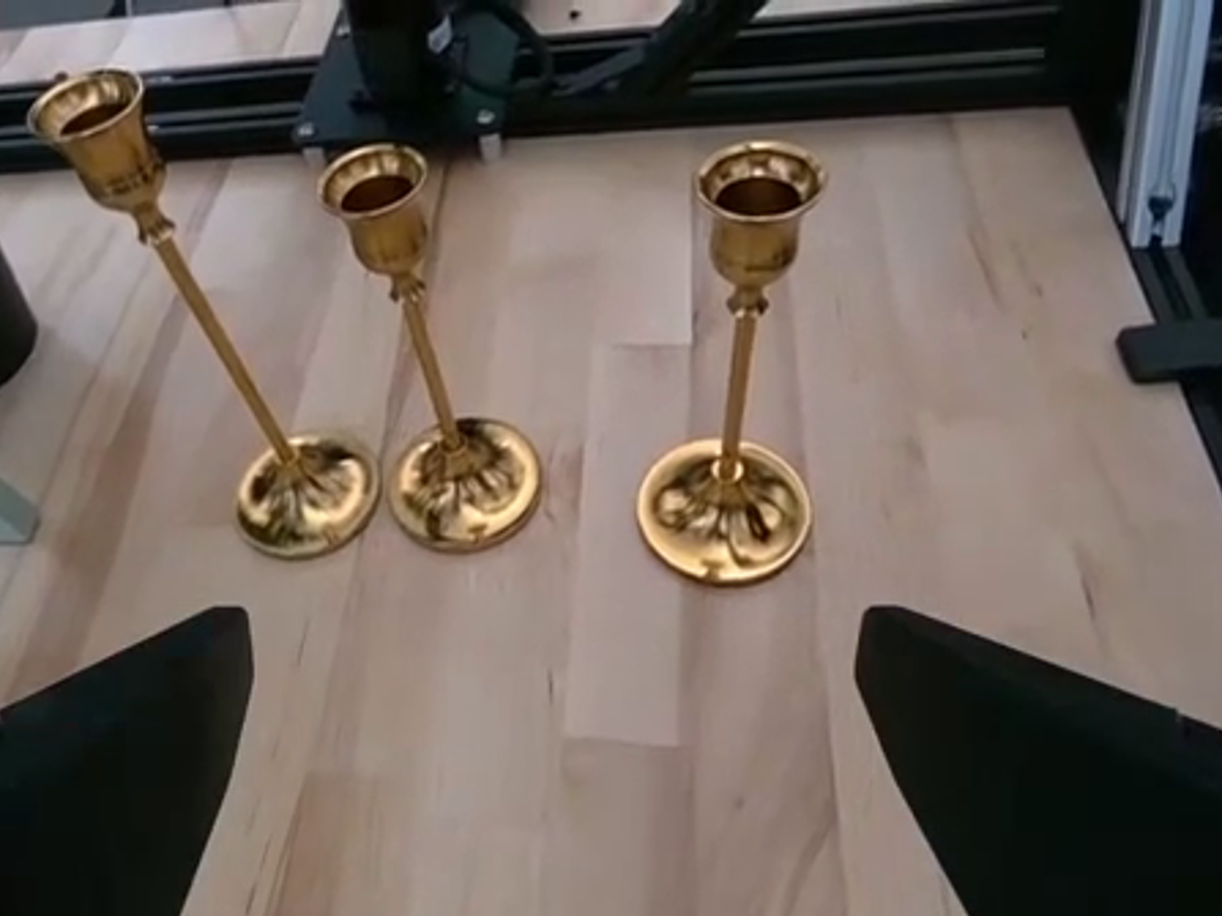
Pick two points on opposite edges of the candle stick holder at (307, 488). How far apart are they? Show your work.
Physical size ≈ 19.6 cm
Edge pixels: (88, 74), (334, 547)
Size in the image = √((334 − 88)² + (547 − 74)²) = 533 px
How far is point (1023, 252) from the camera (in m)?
0.412
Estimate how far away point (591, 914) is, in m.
0.284
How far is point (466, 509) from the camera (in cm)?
36.7
